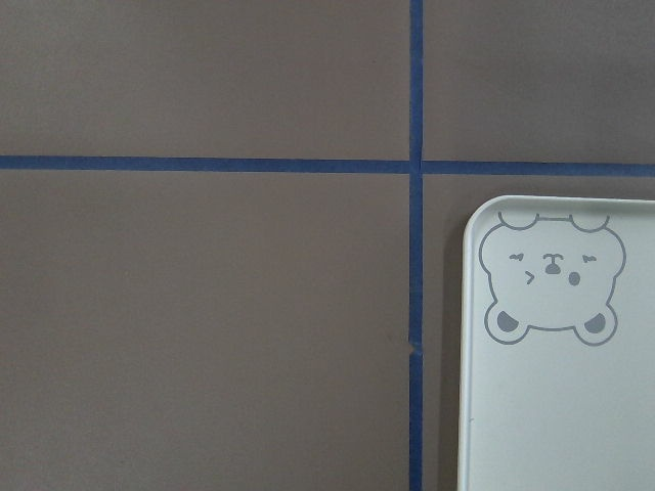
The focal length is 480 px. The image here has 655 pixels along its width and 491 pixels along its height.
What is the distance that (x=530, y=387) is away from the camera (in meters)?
0.36

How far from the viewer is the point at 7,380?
34.3cm

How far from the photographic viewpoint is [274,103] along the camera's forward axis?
1.161ft

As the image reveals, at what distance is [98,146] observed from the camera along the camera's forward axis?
13.71 inches

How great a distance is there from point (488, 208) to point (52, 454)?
0.37 metres

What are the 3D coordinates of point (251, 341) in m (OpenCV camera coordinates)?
(-0.057, 0.068, 0.351)

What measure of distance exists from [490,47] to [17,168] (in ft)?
1.19

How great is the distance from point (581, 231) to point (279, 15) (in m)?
0.28

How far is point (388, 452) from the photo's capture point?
35.3 cm

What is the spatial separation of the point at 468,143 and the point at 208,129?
0.638ft

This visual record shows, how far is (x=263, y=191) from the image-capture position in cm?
35.3

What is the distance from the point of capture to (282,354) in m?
0.35

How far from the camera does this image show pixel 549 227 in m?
0.36

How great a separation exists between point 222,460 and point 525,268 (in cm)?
26.6

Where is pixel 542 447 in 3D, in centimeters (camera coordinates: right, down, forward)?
(16.0, 14.9, 35.5)

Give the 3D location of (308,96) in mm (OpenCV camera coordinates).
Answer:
(-15, -113, 355)

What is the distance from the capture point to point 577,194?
362 millimetres

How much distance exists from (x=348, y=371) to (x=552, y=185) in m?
0.21
